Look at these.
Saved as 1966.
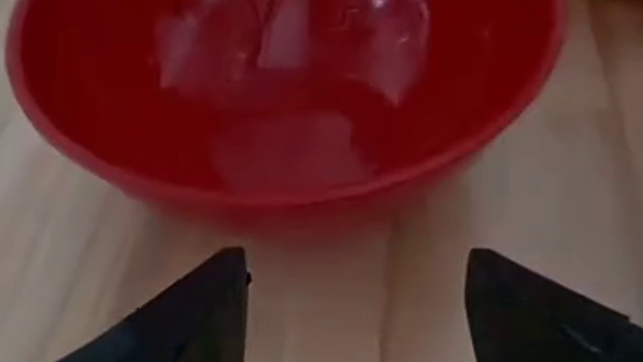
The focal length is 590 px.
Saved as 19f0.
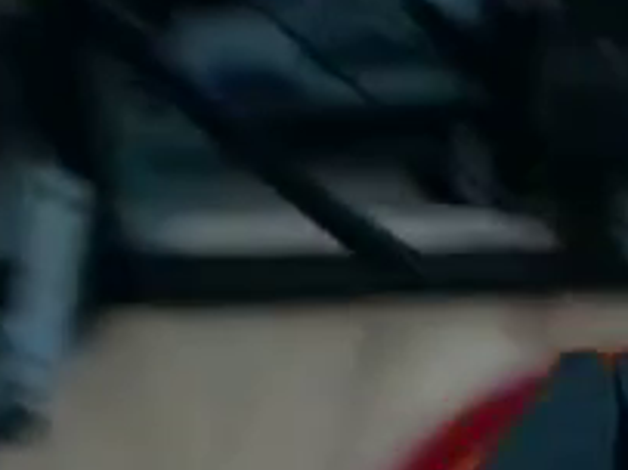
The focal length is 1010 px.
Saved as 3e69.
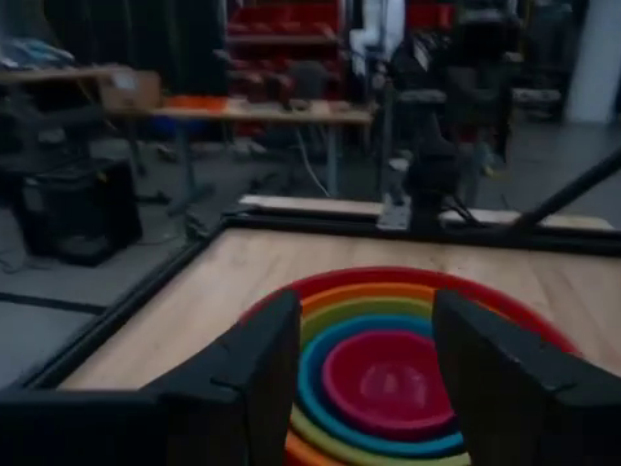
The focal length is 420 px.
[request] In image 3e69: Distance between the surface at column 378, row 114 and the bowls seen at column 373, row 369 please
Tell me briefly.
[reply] I get 100.1in.
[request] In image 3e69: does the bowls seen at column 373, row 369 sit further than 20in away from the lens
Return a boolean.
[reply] False
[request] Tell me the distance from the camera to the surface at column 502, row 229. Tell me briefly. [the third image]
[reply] Around 27.3in.
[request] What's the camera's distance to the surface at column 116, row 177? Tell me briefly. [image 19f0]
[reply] The camera is 29.2in from the surface at column 116, row 177.
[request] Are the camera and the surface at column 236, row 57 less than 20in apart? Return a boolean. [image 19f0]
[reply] False
